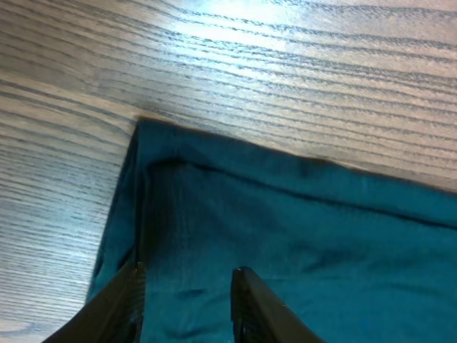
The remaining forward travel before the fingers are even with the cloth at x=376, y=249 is 9.8 cm.
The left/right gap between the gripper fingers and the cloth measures 12.5 cm right.
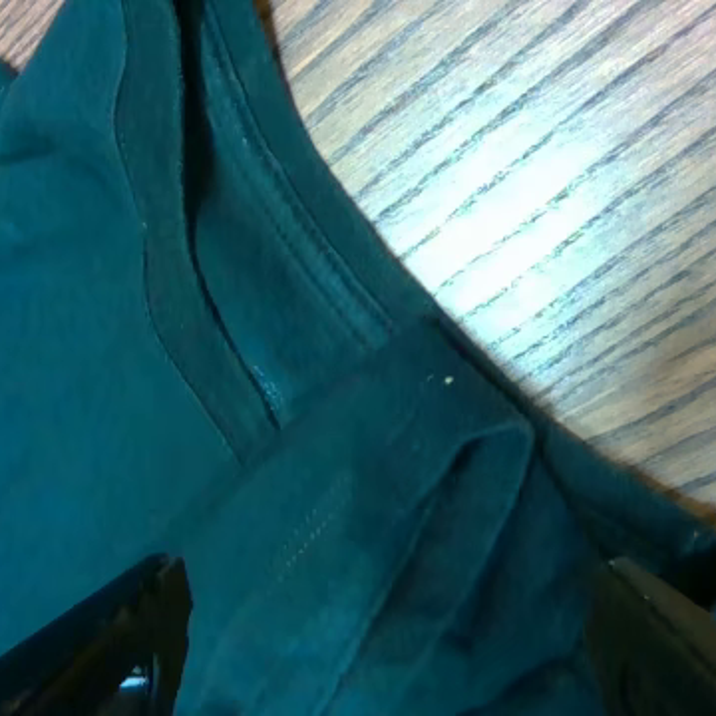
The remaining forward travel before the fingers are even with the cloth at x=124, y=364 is 9.0 cm.
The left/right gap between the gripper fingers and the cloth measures 7.3 cm left.
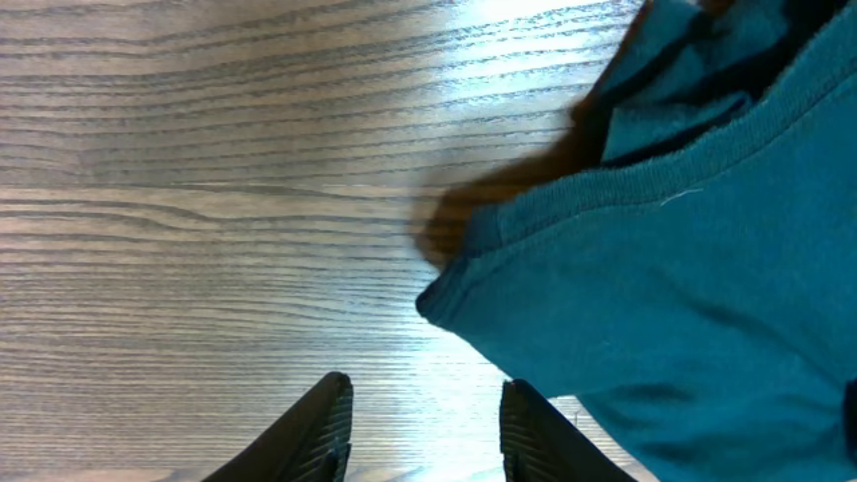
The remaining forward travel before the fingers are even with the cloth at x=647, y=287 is 7.6 cm.
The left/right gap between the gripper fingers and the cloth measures 8.7 cm right.
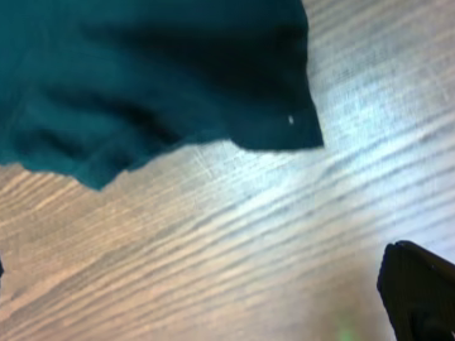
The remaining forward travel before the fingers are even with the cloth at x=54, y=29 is 11.0 cm.
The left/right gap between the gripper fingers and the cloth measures 6.1 cm left.
